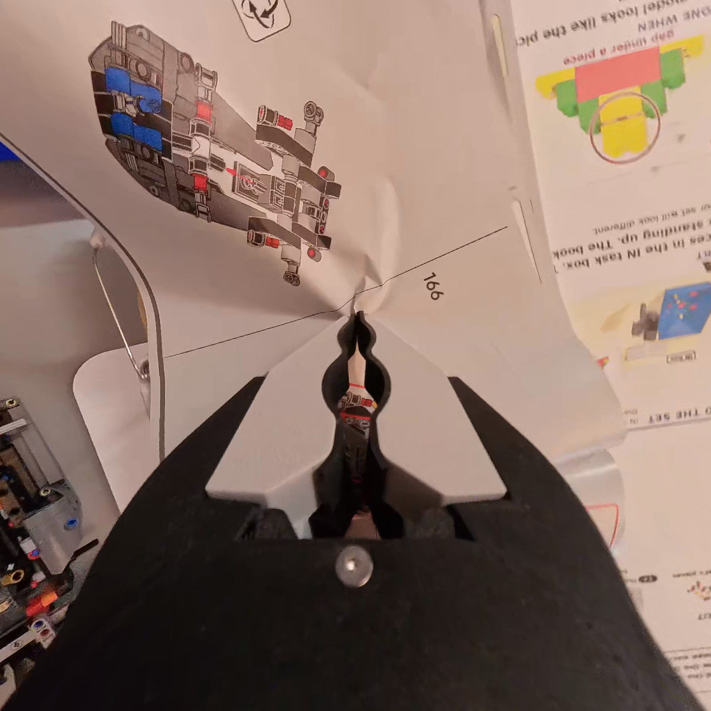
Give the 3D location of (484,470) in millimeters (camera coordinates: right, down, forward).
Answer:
(28, 25, 69)

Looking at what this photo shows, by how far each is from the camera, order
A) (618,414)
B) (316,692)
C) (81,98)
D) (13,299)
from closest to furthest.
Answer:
1. (316,692)
2. (81,98)
3. (618,414)
4. (13,299)

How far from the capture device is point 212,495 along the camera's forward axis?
0.211 feet

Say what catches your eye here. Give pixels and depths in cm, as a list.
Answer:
- instruction booklet [266, 93]: 12.0 cm
- printed task sheet [641, 174]: 14.1 cm

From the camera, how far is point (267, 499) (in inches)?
2.50

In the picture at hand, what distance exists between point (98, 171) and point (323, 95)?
0.312 feet

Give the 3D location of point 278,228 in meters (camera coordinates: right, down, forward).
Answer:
(-0.033, -0.057, 0.139)

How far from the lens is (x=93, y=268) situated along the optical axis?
0.281 m

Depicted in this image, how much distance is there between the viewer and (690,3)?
0.425 ft

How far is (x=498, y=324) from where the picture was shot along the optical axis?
150 mm

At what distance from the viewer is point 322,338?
0.371ft

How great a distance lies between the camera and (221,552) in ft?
0.171

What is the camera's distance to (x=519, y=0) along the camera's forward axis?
133 millimetres

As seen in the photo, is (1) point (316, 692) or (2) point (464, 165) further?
(2) point (464, 165)

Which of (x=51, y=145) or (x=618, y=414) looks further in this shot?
(x=618, y=414)

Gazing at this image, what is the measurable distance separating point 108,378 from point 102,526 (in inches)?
5.09

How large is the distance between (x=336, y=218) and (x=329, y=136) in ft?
0.105

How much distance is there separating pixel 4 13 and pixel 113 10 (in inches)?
1.19
